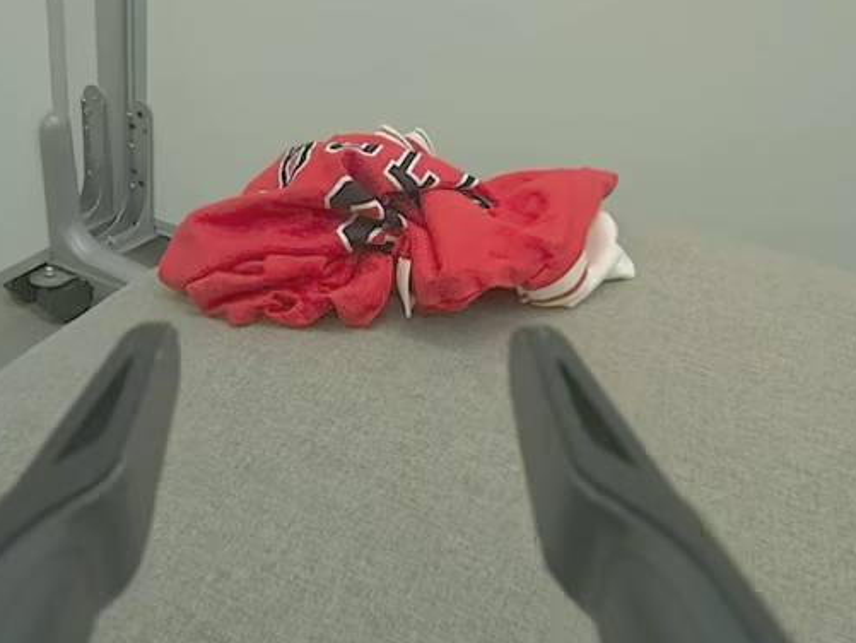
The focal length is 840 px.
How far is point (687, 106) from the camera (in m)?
0.81
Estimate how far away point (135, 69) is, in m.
1.07
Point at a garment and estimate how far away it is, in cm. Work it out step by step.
Location: (359, 226)
Edge pixels: (170, 246), (600, 204)
Size in the image = √((600 - 170)² + (246 - 204)²) = 432 px
Actual size ≈ 22.9 cm
Distance = focal length · actual size / size in the image = 840 · 22.9 / 432 = 44.5 cm
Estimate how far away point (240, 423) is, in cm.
33.9
